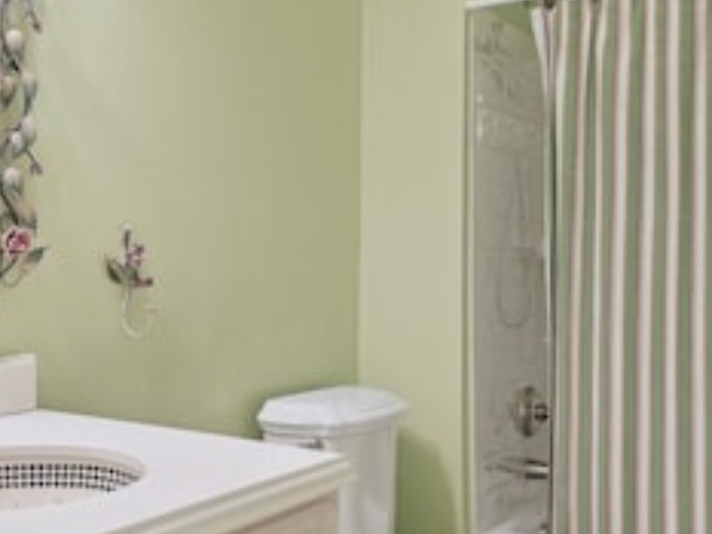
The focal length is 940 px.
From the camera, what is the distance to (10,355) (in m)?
1.54

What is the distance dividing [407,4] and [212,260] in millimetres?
1031

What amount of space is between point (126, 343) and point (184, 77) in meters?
0.59

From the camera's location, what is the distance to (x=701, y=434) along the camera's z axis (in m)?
2.39

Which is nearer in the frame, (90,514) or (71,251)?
(90,514)

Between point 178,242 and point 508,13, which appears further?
point 508,13

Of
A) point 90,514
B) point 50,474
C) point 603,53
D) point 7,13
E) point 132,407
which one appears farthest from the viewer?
point 603,53

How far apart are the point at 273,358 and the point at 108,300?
62 cm

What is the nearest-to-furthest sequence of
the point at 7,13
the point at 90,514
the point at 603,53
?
the point at 90,514, the point at 7,13, the point at 603,53

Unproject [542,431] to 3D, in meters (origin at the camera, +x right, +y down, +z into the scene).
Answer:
(0.53, 0.51, 3.05)

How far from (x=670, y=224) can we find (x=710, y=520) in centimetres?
68

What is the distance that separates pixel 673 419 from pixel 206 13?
4.67 ft

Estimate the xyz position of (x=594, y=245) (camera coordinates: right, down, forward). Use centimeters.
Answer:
(54, -4, 251)

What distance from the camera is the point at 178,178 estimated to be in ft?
6.52

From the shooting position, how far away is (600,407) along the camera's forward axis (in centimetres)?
249

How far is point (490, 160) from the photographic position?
277cm

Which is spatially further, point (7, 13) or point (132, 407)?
point (132, 407)

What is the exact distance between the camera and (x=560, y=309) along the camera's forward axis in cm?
255

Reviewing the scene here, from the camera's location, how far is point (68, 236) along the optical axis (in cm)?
168

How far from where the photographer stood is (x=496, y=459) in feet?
9.17

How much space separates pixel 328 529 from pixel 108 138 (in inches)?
35.0

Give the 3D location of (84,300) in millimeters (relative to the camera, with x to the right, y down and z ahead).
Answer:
(-514, 62, 1718)

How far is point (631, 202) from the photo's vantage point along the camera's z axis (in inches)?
98.1
